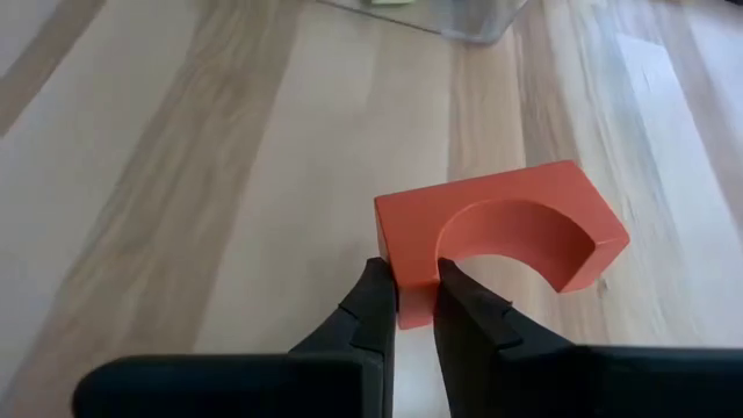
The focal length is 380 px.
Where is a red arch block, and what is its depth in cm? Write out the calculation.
Location: (529, 214)
Edge pixels: (390, 263), (611, 212)
Size in pixels = sqrt((611 - 390)^2 + (263 - 212)^2) = 227 px
Real size ≈ 6.0 cm
Distance = focal length * real size / size in pixels = 380 * 6.0 / 227 = 10.0 cm
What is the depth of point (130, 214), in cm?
14.0
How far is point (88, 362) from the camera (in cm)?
11.6
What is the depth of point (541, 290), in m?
0.166
